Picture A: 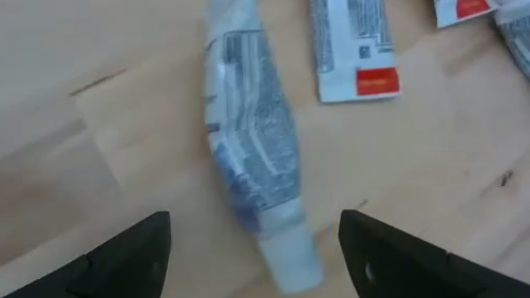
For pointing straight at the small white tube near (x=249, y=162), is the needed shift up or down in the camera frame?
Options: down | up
up
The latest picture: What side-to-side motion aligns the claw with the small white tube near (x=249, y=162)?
0.004 meters left
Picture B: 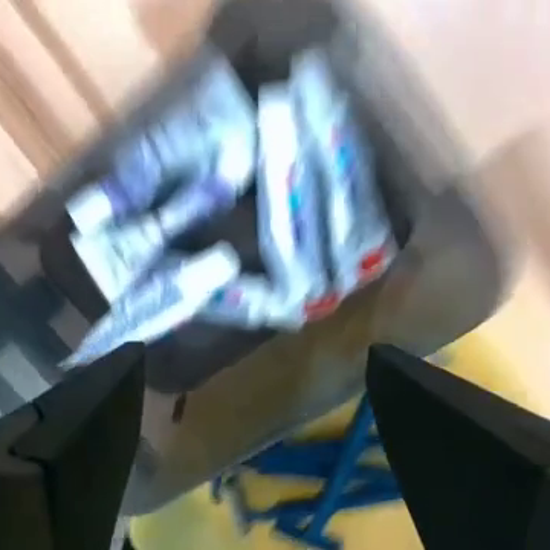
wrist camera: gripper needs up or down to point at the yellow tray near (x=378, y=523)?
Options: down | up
down
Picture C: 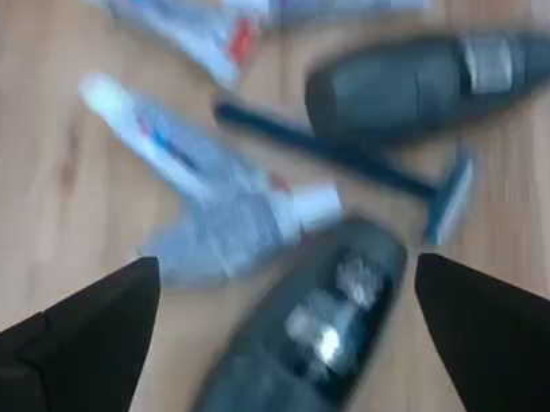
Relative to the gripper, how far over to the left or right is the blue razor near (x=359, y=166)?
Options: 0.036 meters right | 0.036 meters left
0.036 meters right
